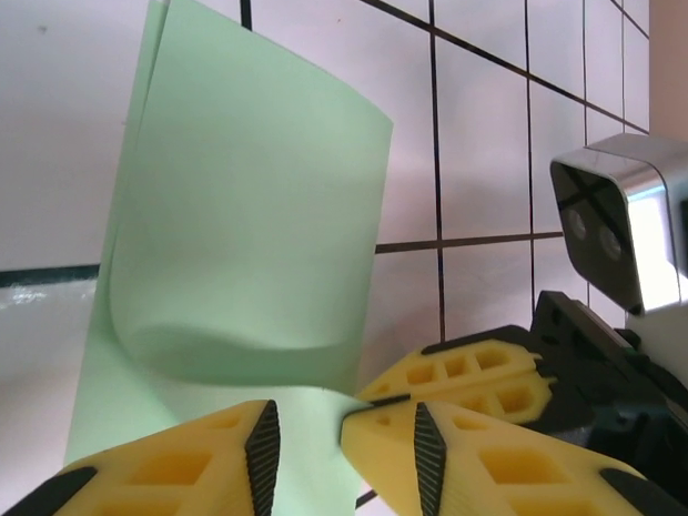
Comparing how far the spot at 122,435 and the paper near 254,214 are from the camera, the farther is the paper near 254,214.
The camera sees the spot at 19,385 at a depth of 4 inches.
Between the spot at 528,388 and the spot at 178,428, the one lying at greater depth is the spot at 528,388.
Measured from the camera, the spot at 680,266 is 4 inches away.
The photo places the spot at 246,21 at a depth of 5 inches.
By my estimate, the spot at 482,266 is 9 inches from the camera.
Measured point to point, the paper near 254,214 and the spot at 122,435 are 3 inches apart.
